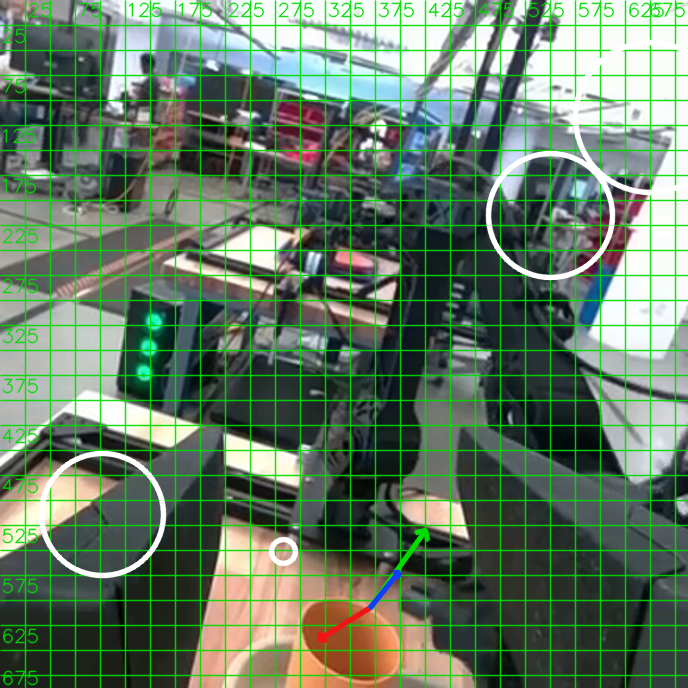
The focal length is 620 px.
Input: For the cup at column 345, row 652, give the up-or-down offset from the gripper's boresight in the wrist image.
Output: down: 319 millimeters
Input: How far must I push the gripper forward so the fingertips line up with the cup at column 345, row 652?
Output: approximately 263 millimeters
